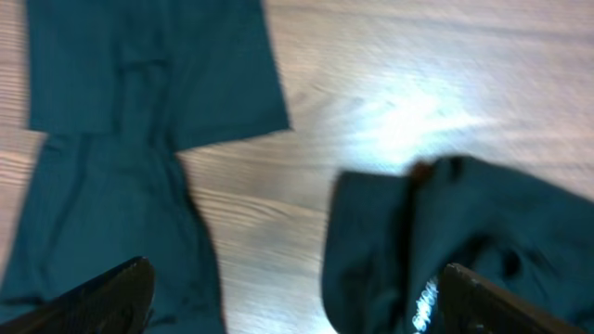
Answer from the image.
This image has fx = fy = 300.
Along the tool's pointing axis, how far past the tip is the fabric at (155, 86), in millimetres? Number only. 253
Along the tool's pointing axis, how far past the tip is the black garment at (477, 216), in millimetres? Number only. 169
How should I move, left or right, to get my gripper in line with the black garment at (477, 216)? right
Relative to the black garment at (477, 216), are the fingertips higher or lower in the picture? lower
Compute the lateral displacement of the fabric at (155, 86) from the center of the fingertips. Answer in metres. 0.152 left
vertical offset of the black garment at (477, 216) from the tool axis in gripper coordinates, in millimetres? 98 down
